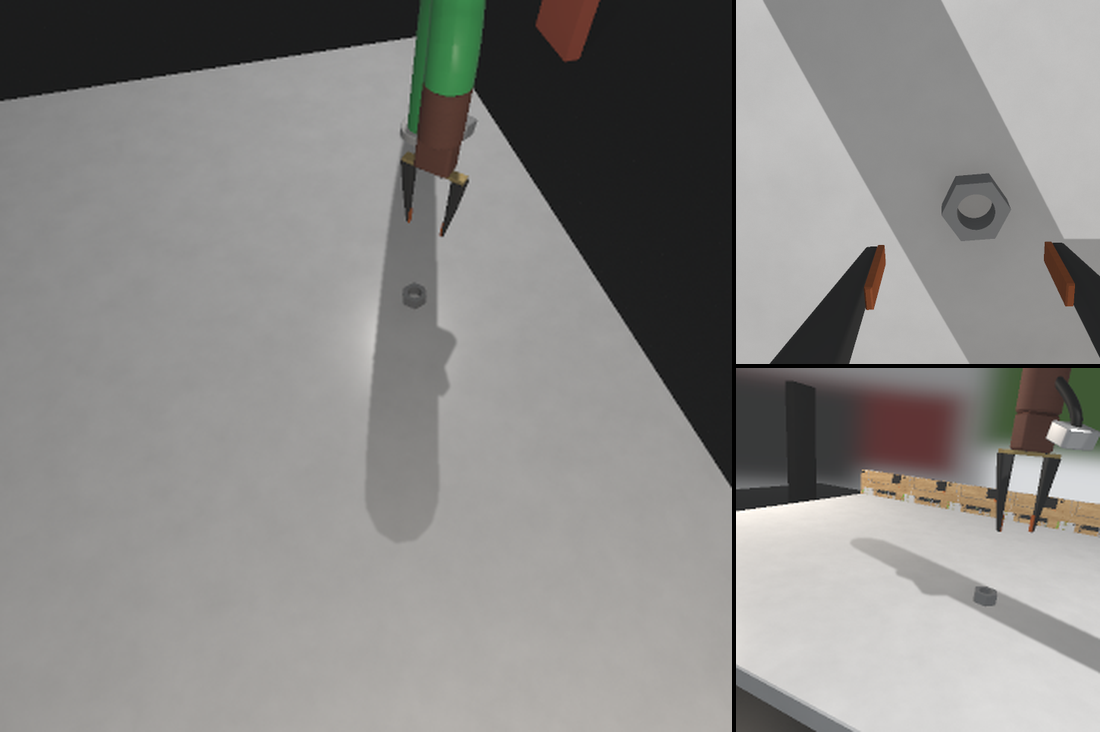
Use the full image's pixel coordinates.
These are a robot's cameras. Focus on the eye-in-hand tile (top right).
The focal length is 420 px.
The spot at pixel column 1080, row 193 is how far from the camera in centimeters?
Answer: approximately 28.1 cm
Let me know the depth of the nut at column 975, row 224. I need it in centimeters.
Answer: approximately 28.0 cm
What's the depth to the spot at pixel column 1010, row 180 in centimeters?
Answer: approximately 28.2 cm
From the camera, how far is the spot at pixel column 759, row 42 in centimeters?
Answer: approximately 26.7 cm
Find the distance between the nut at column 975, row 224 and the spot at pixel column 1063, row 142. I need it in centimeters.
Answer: approximately 7.9 cm
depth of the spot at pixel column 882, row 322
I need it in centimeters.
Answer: approximately 32.2 cm
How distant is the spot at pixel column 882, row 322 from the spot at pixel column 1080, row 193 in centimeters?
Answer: approximately 17.2 cm
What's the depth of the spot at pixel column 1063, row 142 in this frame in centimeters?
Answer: approximately 27.2 cm
